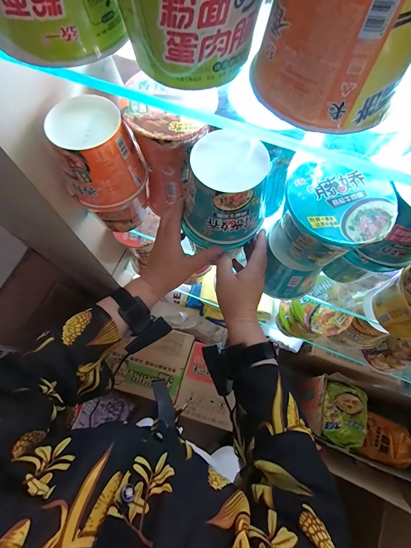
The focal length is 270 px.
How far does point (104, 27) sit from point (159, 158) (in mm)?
187

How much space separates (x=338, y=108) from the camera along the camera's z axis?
0.220 metres

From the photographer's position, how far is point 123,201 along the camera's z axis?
45.6cm

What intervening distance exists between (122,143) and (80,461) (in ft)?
1.242

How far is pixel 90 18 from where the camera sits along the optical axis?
0.243 metres

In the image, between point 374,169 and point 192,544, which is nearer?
point 192,544

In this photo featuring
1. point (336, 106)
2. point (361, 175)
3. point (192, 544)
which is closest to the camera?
point (192, 544)

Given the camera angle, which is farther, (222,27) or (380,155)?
(380,155)

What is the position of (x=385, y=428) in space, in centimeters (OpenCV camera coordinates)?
(56.1, 48.2, 85.4)

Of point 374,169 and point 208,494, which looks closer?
point 208,494

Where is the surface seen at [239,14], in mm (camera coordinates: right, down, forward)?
(25, -194, 204)

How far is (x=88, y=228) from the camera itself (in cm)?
60.5

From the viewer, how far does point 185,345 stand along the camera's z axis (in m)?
0.921

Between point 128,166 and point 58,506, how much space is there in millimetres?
398

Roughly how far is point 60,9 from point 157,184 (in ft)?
1.099

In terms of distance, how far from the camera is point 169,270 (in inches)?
16.20

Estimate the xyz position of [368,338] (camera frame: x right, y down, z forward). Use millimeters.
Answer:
(388, 154, 654)

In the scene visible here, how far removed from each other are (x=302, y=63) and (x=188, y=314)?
903mm

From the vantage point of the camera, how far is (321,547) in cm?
21.1

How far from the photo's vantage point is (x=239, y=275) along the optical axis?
1.308ft

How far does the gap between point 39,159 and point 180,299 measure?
69.0 centimetres

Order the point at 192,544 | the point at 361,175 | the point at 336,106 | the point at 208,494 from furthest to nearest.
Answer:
1. the point at 361,175
2. the point at 208,494
3. the point at 336,106
4. the point at 192,544

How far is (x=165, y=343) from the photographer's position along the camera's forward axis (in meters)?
0.949
